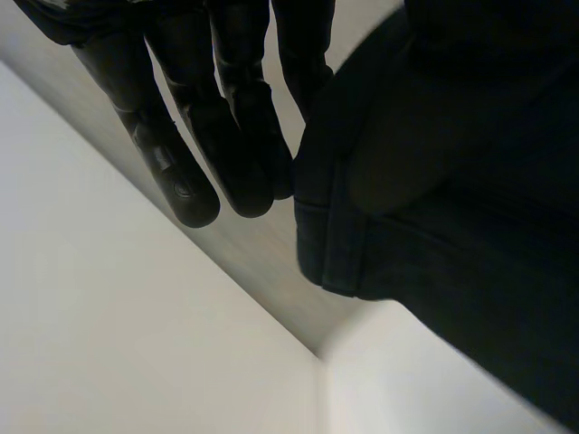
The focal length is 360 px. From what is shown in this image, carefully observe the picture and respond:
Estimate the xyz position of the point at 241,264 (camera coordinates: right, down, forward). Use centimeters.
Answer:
(-9.2, 8.3, 66.4)

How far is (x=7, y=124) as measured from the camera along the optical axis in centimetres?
53.1

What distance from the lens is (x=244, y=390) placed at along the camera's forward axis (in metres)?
0.503

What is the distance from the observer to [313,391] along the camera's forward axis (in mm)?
597

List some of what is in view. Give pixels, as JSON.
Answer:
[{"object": "shorts", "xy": [475, 262]}]

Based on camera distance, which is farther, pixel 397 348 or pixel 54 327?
pixel 397 348

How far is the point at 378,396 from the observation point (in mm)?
466

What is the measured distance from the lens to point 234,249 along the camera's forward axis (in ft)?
2.157

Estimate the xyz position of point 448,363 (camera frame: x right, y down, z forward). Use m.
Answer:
(0.187, 0.171, 0.417)

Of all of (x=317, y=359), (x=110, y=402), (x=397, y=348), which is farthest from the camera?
(x=317, y=359)

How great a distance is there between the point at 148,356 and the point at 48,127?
418 millimetres

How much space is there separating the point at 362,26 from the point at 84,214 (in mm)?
519

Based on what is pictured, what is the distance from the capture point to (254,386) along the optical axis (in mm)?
519

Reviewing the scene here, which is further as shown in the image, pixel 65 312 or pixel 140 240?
pixel 140 240

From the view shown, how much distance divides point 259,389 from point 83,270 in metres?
0.296

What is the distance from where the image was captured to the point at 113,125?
61.0 centimetres

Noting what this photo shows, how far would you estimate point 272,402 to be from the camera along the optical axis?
1.710ft

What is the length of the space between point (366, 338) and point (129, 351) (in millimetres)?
361
